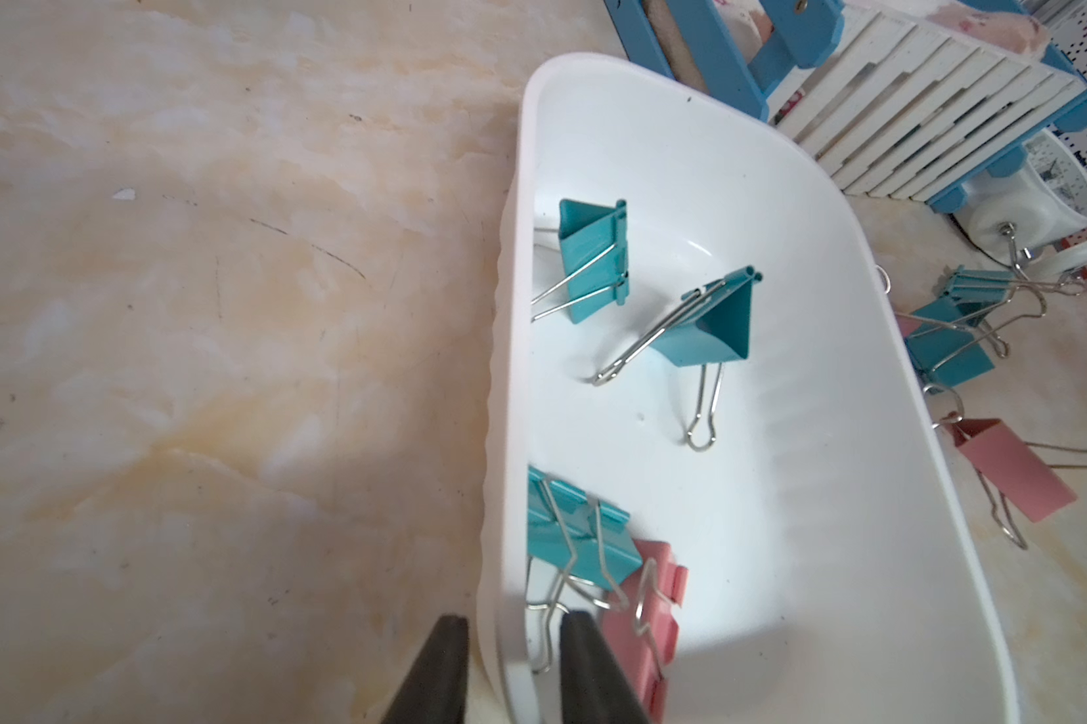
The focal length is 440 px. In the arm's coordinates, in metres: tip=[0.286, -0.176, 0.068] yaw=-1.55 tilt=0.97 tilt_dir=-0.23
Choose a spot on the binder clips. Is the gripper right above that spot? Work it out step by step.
Binder clips: pixel (590, 260)
Going straight down, the gripper lands at: (506, 638)
Offset right in the image ≈ 0.041 m
Offset up in the image ≈ 0.122 m
Image right, in the arm's axes = (cos(yaw), sin(yaw)) = (cos(-1.55), sin(-1.55)) = (0.021, -1.000)
Image up, in the arm's axes = (-sin(yaw), cos(yaw)) = (1.000, 0.021)
Move = offset right × image right + offset up × image up = 0.041 × (0.021, -1.000) + 0.122 × (1.000, 0.021) = (0.123, -0.038) m
New position = tip + move = (0.286, -0.176) + (0.123, -0.038) = (0.409, -0.214) m
Length of the move = √(0.123² + (-0.038)²) = 0.129 m
Lined up (within 0.02 m)? 0.129 ≥ 0.02, so no
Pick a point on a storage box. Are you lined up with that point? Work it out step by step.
Storage box: pixel (829, 477)
Going straight down, the gripper lands at: (506, 638)
Offset right in the image ≈ 0.154 m
Offset up in the image ≈ 0.054 m
Image right, in the arm's axes = (cos(yaw), sin(yaw)) = (cos(-1.55), sin(-1.55)) = (0.021, -1.000)
Image up, in the arm's axes = (-sin(yaw), cos(yaw)) = (1.000, 0.021)
Move = offset right × image right + offset up × image up = 0.154 × (0.021, -1.000) + 0.054 × (1.000, 0.021) = (0.057, -0.153) m
New position = tip + move = (0.286, -0.176) + (0.057, -0.153) = (0.343, -0.329) m
Length of the move = √(0.057² + (-0.153)²) = 0.163 m
Lined up (within 0.02 m)? 0.163 ≥ 0.02, so no
